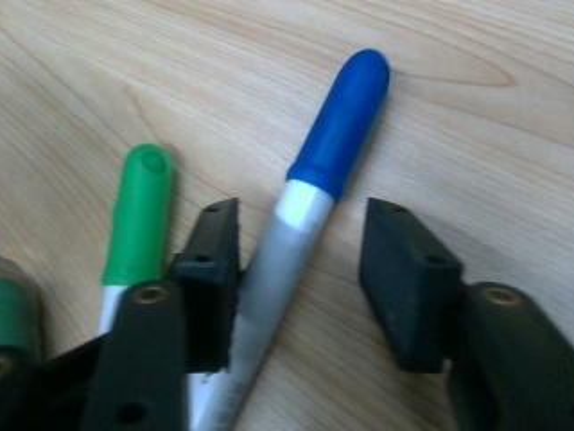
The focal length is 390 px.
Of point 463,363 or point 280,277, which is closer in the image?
point 463,363

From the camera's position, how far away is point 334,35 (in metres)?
0.14

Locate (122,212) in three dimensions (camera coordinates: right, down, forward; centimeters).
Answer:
(-5.1, -0.1, 11.9)

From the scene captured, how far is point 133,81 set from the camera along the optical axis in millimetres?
153

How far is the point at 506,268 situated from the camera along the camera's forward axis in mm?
105

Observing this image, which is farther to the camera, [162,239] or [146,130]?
[146,130]

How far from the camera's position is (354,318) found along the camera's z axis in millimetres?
109

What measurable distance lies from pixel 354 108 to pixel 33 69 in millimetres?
149

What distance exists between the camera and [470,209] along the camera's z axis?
11.1 centimetres

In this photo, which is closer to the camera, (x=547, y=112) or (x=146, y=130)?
(x=547, y=112)

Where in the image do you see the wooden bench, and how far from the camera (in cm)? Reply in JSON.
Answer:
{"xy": [513, 135], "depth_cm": 11.4}

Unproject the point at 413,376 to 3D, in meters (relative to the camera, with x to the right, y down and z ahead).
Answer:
(0.032, 0.041, 0.101)

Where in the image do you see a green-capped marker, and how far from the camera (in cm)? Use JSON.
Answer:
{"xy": [135, 211], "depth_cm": 11.9}

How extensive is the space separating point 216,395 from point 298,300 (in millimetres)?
34

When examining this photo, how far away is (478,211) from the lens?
0.11 metres

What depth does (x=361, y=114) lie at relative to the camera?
0.12 m

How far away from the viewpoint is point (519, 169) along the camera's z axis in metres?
0.11

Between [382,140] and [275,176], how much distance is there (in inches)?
1.39

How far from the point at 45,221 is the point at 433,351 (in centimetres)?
13.8

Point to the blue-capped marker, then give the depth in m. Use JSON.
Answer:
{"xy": [314, 191], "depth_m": 0.110}
